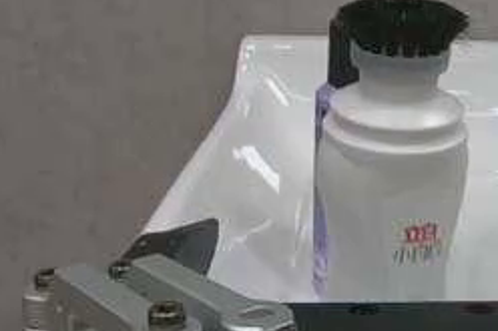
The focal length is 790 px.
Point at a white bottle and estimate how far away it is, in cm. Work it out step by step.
Pixel: (394, 181)
Endpoints: (318, 170), (462, 183)
Apparent size = sqrt((462 - 318)^2 + (183 - 170)^2) = 145 px
Actual size ≈ 4.0 cm
Depth = focal length * actual size / apparent size = 790 * 4.0 / 145 = 21.8 cm
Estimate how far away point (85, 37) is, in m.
0.56
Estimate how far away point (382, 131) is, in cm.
20.7
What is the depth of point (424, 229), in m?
0.21
